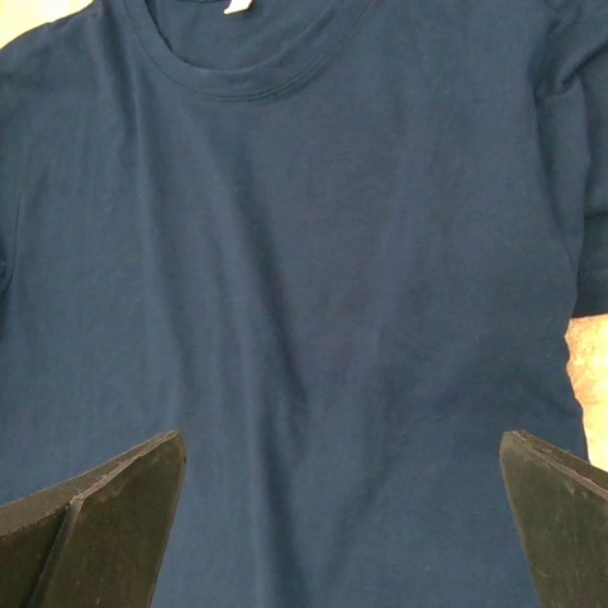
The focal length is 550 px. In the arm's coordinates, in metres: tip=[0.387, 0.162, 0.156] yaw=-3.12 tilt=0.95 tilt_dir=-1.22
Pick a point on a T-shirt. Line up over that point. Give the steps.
T-shirt: pixel (275, 215)
Spot straight below the gripper: (459, 418)
Gap right in the picture ≈ -0.104 m
Gap up in the picture ≈ 0.116 m
Picture right, in the arm's axes = (cos(yaw), sin(yaw)) = (cos(-3.12), sin(-3.12)) = (-1.000, -0.022)
Picture up, in the arm's axes = (-sin(yaw), cos(yaw)) = (0.022, -1.000)
Move = gap right × picture right + gap up × picture up = -0.104 × (-1.000, -0.022) + 0.116 × (0.022, -1.000) = (0.107, -0.114) m
Goal = tip + move = (0.387, 0.162) + (0.107, -0.114) = (0.494, 0.048) m
Distance to move = √(0.107² + (-0.114)²) = 0.156 m
Lined up before the move (within 0.02 m)? 0.156 ≥ 0.02, so no
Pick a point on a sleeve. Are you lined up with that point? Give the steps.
Sleeve: pixel (607, 62)
Spot straight below the gripper: (459, 418)
Gap right in the picture ≈ 0.078 m
Gap up in the picture ≈ 0.163 m
Picture right, in the arm's axes = (cos(yaw), sin(yaw)) = (cos(-3.12), sin(-3.12)) = (-1.000, -0.022)
Picture up, in the arm's axes = (-sin(yaw), cos(yaw)) = (0.022, -1.000)
Move = gap right × picture right + gap up × picture up = 0.078 × (-1.000, -0.022) + 0.163 × (0.022, -1.000) = (-0.074, -0.165) m
Goal = tip + move = (0.387, 0.162) + (-0.074, -0.165) = (0.313, -0.003) m
Distance to move = √((-0.074)² + (-0.165)²) = 0.181 m
Lined up (within 0.02 m)? 0.181 ≥ 0.02, so no
